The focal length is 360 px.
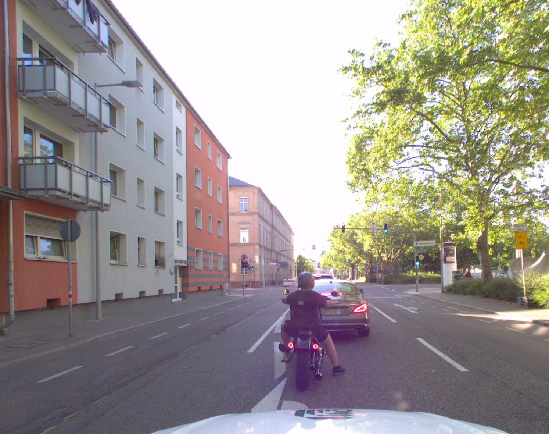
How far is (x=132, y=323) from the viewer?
1287 centimetres

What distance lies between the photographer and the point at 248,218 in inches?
1974

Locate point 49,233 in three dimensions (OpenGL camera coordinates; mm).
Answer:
(-7136, -638, -12566)

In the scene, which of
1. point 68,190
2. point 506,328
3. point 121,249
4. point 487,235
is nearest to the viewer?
point 506,328

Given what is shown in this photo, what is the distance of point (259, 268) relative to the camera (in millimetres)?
49106

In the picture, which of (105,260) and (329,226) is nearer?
(105,260)

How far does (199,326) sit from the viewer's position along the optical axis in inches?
460

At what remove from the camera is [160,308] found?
706 inches

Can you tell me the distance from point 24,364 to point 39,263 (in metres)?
5.06

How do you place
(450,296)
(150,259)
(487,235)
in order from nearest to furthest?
(150,259) → (450,296) → (487,235)

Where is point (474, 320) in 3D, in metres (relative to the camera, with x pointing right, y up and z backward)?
(6.57, -3.30, -10.59)

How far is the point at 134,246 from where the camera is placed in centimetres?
1695

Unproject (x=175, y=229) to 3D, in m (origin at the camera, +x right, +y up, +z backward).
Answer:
(-5.58, -0.84, -21.66)

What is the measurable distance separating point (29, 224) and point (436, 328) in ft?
40.8

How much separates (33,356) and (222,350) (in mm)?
4144

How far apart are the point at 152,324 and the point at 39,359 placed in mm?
5293

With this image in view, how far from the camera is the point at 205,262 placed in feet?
86.2

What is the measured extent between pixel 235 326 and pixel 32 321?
5.91m

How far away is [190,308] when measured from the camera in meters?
18.3

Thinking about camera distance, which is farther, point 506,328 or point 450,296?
point 450,296

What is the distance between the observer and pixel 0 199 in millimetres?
10161

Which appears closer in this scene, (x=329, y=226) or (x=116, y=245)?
(x=116, y=245)

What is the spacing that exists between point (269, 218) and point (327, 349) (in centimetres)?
5532
